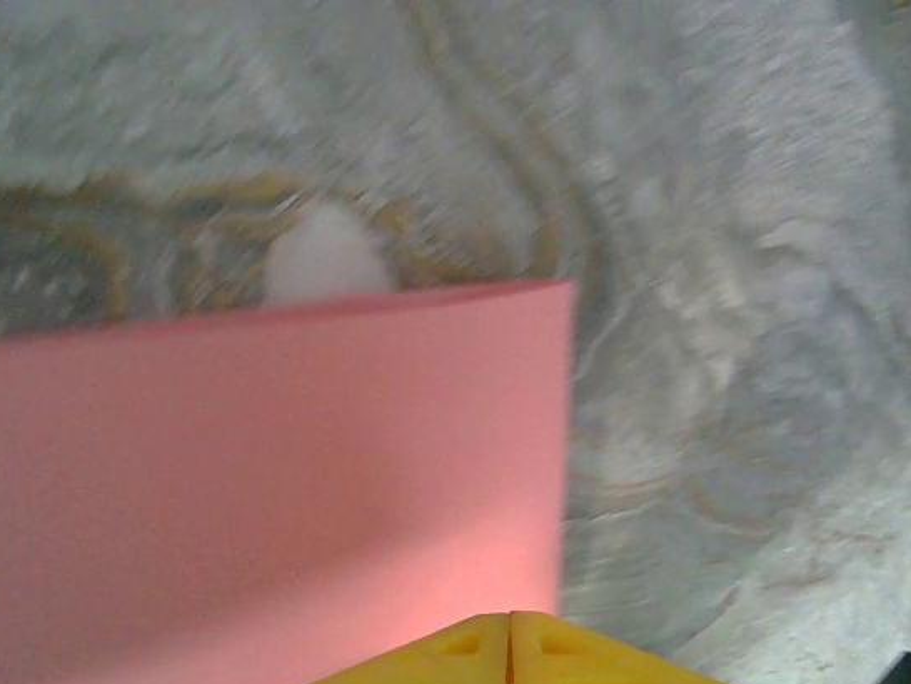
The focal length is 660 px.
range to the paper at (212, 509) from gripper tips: 0.044m
